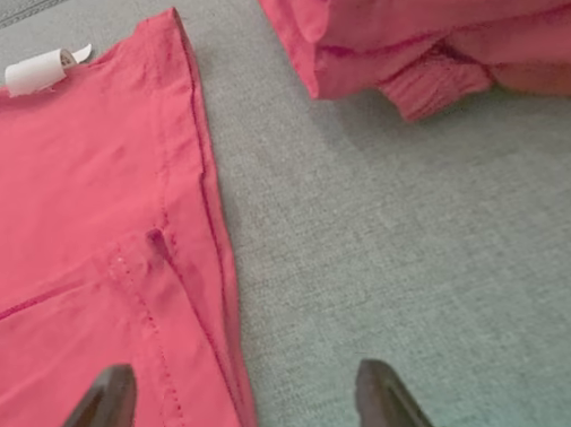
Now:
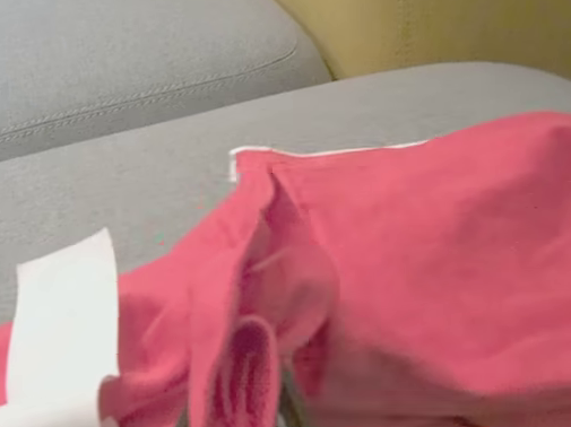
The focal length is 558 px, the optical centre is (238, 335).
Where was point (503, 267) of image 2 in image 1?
out of view
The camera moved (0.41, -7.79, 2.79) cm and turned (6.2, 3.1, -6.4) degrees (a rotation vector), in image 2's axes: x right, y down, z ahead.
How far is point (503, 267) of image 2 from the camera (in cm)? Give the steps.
Match in image 1: out of view, so can't triangulate
Depth by eye: about 16.8 cm
